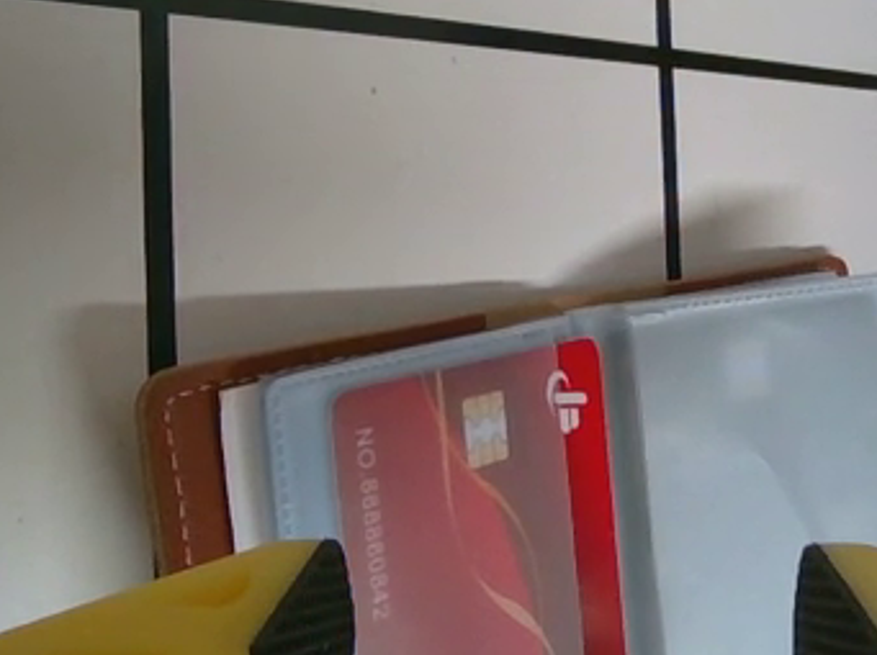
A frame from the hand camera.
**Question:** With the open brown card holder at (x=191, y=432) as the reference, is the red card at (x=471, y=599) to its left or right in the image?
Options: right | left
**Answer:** right

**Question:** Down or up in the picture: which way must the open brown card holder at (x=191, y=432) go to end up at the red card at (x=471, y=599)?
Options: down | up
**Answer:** down

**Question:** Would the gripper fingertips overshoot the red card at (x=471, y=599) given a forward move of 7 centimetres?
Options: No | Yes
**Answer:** Yes

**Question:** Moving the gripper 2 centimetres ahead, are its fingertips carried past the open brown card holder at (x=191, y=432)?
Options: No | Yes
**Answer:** No

